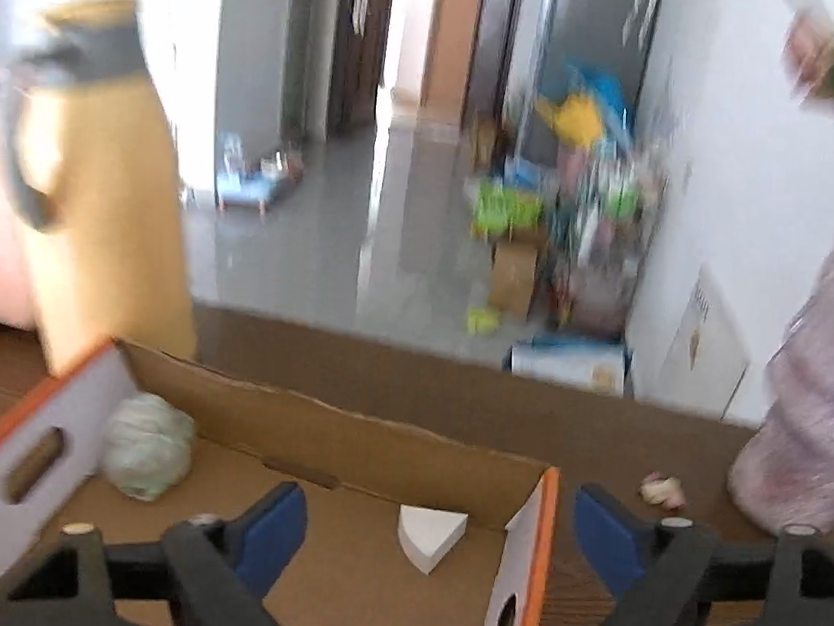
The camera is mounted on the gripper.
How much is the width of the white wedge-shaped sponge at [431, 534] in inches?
roughly 1.4 in
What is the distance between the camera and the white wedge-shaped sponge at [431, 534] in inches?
Close to 13.4 in.
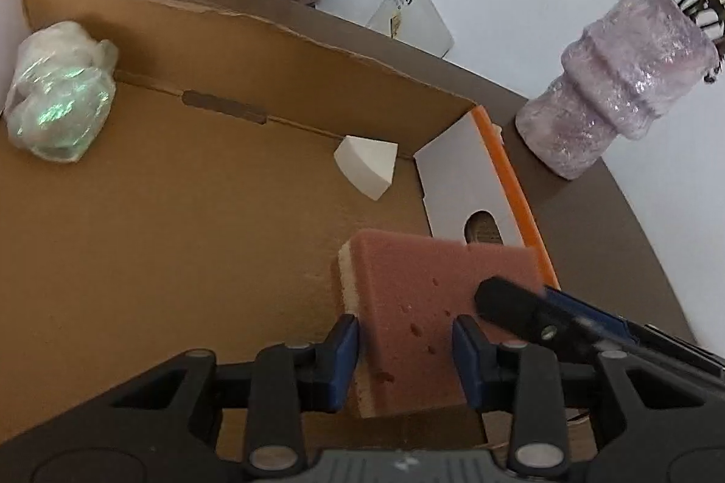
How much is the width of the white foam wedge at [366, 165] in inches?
roughly 1.5 in
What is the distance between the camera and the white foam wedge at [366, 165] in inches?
Close to 11.4 in.
